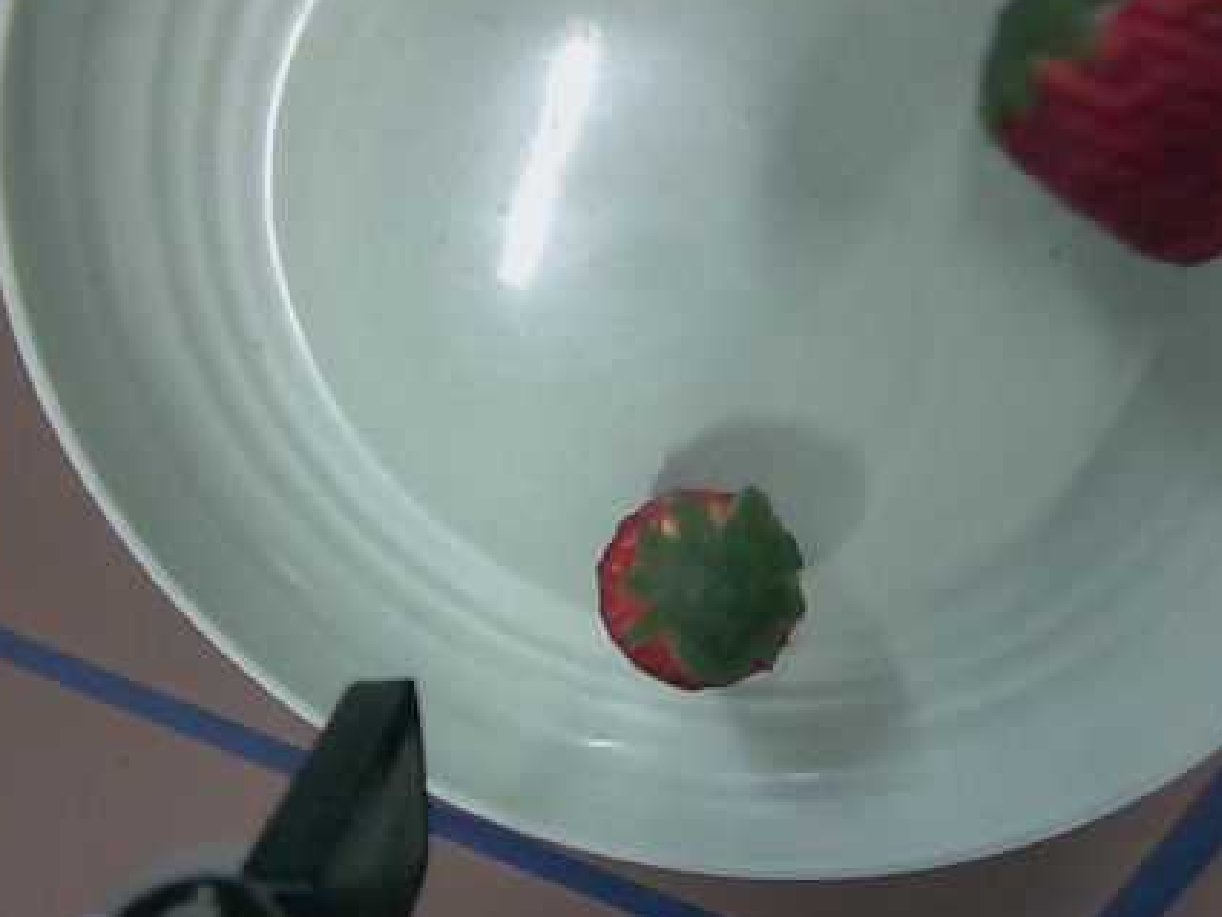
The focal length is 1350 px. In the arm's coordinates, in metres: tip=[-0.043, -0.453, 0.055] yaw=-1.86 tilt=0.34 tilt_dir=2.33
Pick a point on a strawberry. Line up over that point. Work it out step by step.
Strawberry: pixel (700, 567)
Spot straight below the gripper: (869, 463)
Offset right in the picture ≈ -0.022 m
Offset up in the picture ≈ -0.007 m
Picture right, in the arm's axes = (cos(yaw), sin(yaw)) = (cos(-1.86), sin(-1.86)) = (-0.285, -0.958)
Picture up, in the arm's axes = (-sin(yaw), cos(yaw)) = (0.958, -0.285)
Move = offset right × picture right + offset up × picture up = -0.022 × (-0.285, -0.958) + (-0.007) × (0.958, -0.285) = (0.000, 0.023) m
New position = tip + move = (-0.043, -0.453) + (0.000, 0.023) = (-0.043, -0.430) m
Length of the move = √(0.000² + 0.023²) = 0.023 m
Lined up already (within 0.02 m)? 0.023 ≥ 0.02, so no
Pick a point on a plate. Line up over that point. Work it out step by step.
Plate: pixel (490, 165)
Spot straight below the gripper: (869, 463)
Offset right in the picture ≈ -0.055 m
Offset up in the picture ≈ 0.046 m
Picture right, in the arm's axes = (cos(yaw), sin(yaw)) = (cos(-1.86), sin(-1.86)) = (-0.285, -0.958)
Picture up, in the arm's axes = (-sin(yaw), cos(yaw)) = (0.958, -0.285)
Move = offset right × picture right + offset up × picture up = -0.055 × (-0.285, -0.958) + 0.046 × (0.958, -0.285) = (0.060, 0.040) m
New position = tip + move = (-0.043, -0.453) + (0.060, 0.040) = (0.017, -0.413) m
Length of the move = √(0.060² + 0.040²) = 0.072 m
Lined up already (within 0.02 m)? 0.072 ≥ 0.02, so no
